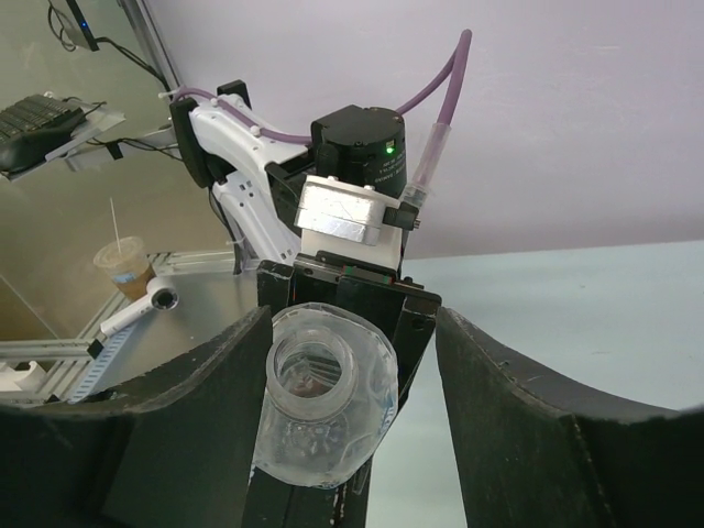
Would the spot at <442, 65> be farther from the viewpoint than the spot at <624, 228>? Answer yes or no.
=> no
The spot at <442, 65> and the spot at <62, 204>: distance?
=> 989 millimeters
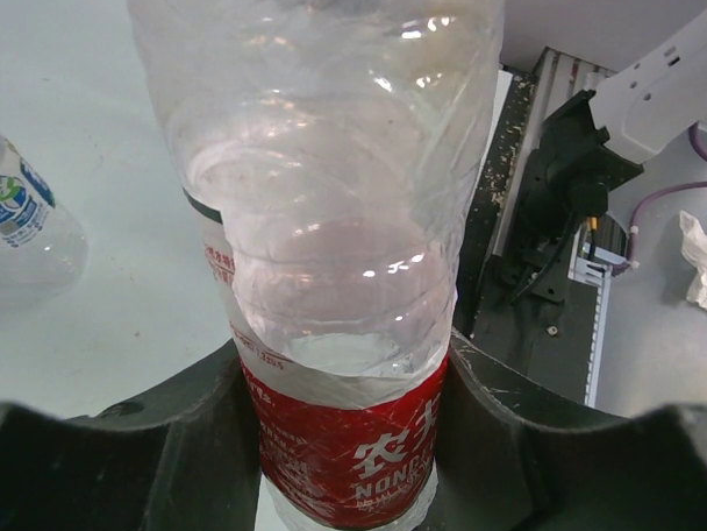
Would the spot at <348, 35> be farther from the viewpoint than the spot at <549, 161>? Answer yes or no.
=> no
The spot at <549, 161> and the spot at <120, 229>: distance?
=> 422 millimeters
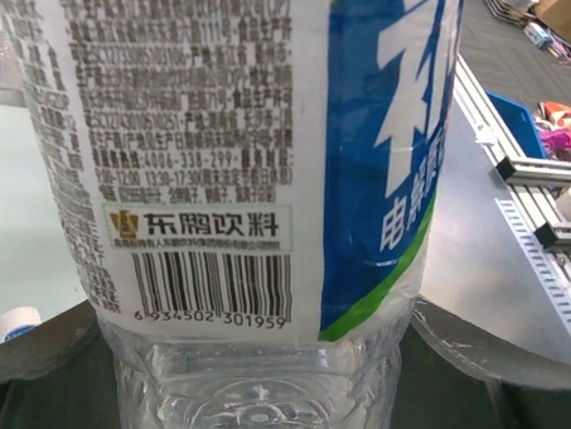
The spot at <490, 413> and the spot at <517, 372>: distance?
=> 9 millimeters
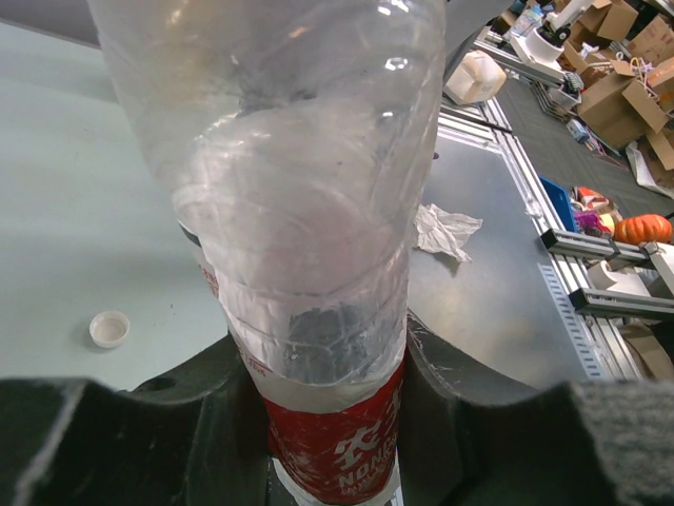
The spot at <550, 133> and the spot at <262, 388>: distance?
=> 3356 millimeters
